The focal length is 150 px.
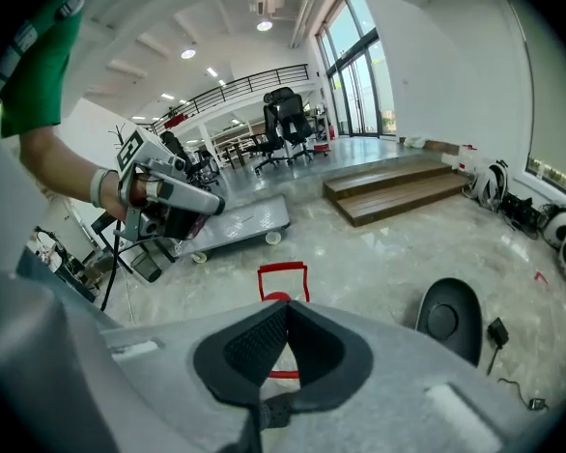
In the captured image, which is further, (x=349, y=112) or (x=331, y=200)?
(x=349, y=112)

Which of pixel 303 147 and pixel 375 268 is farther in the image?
pixel 303 147

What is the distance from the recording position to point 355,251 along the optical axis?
35.63 inches

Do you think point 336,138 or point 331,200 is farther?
point 336,138

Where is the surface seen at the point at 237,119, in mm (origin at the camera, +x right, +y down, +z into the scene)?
(-2095, -4807, 5586)

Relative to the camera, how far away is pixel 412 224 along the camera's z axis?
2.997 feet

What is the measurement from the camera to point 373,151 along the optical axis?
1939 millimetres

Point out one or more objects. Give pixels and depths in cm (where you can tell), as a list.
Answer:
- cart [240, 225]: 122.1 cm
- red handle [279, 297]

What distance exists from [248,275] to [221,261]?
34.9 centimetres

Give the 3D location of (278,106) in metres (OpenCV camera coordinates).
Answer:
(-0.075, -1.664, 1.701)

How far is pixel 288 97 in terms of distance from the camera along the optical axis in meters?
1.544

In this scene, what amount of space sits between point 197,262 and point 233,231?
18.37 inches

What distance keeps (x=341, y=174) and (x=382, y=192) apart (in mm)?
492

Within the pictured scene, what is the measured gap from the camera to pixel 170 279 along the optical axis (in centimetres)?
115.1

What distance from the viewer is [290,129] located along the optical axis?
192.9 centimetres

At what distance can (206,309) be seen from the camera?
82.1 centimetres

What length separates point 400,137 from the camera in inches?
85.25

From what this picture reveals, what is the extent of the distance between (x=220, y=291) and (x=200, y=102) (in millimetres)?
7528
